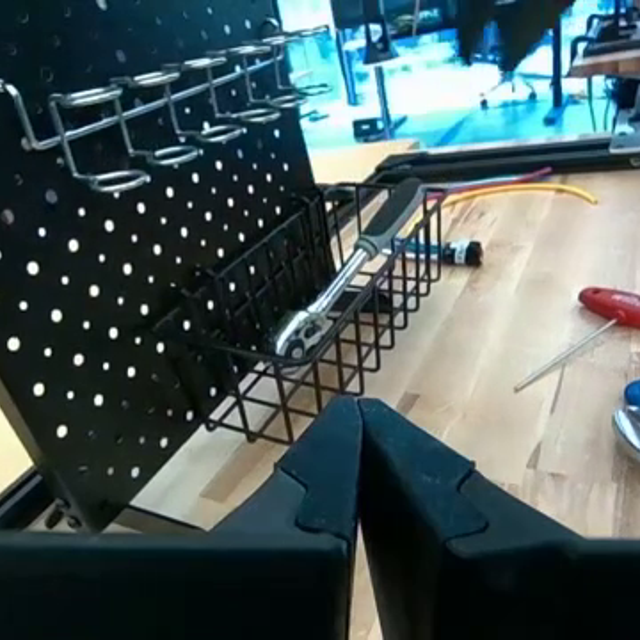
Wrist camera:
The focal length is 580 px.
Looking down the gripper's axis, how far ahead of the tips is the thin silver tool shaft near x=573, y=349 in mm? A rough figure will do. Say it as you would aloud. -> two hundred ninety-seven millimetres
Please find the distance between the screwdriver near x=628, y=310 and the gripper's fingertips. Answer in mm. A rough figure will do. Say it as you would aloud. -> three hundred ninety-three millimetres
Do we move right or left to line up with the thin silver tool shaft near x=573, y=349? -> right
